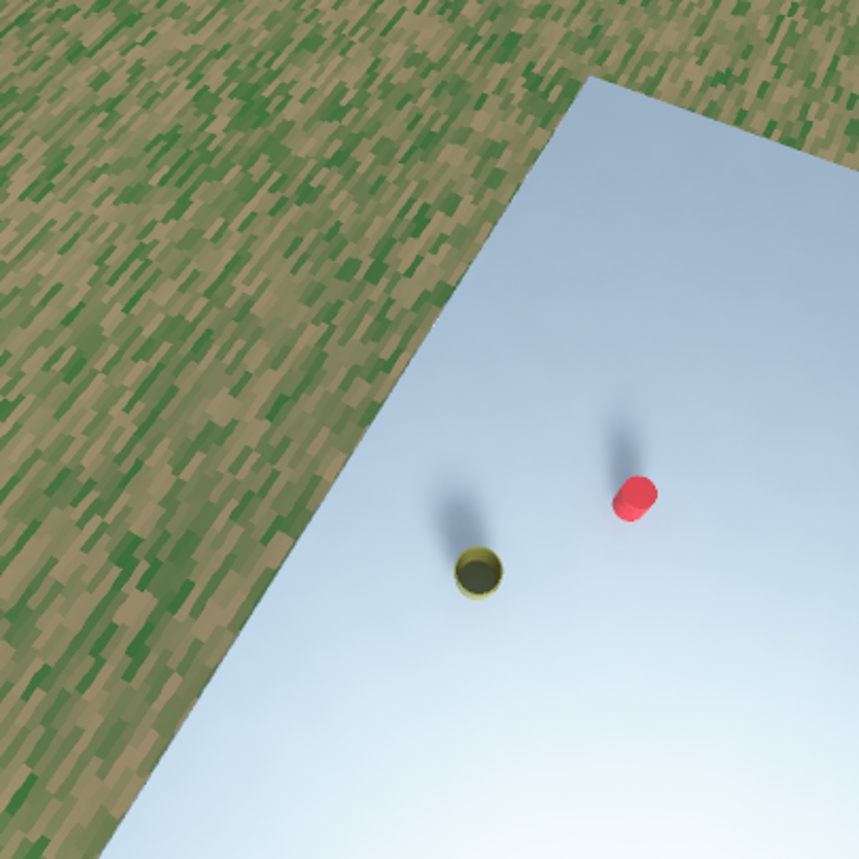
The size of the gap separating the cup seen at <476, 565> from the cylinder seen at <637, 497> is 136 millimeters.
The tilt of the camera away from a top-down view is 22 degrees.
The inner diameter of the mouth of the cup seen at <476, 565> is 42 millimeters.
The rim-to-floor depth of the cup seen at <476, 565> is 45 millimeters.
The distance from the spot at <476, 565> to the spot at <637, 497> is 172 millimeters.
